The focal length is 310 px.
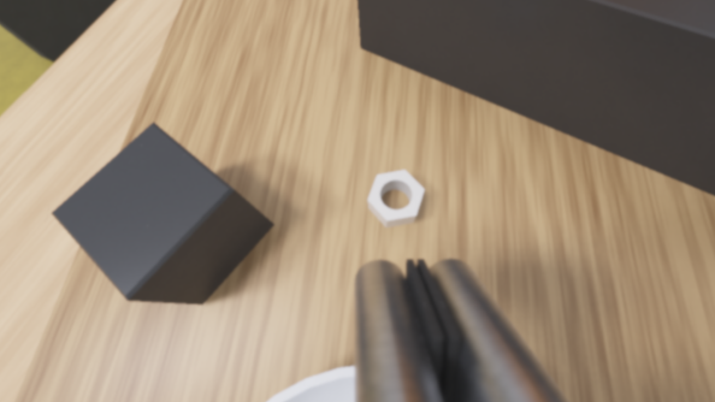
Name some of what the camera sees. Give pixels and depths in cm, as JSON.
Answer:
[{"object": "nut", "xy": [395, 184], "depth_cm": 16.9}, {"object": "cube", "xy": [161, 222], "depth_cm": 11.9}]

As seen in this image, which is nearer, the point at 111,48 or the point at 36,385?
the point at 36,385

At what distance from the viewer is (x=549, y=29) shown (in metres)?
0.137

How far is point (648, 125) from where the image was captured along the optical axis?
0.151 metres

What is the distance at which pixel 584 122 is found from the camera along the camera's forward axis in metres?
0.168

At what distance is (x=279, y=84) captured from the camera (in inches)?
8.12

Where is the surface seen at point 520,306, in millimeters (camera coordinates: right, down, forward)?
(78, 51, 151)

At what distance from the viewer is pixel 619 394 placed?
137 millimetres

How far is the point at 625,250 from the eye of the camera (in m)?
0.157

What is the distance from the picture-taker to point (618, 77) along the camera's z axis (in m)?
0.139

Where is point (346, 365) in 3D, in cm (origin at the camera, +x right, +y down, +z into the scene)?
(-0.6, 7.7, 14.7)

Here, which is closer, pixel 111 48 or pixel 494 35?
pixel 494 35

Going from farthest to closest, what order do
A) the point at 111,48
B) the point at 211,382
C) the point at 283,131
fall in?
the point at 111,48, the point at 283,131, the point at 211,382

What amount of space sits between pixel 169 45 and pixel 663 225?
0.327 meters

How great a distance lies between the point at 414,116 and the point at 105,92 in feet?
0.707

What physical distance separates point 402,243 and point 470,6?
12.0 cm

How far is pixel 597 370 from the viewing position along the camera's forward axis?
0.461 ft

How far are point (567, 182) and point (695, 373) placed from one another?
0.317 feet
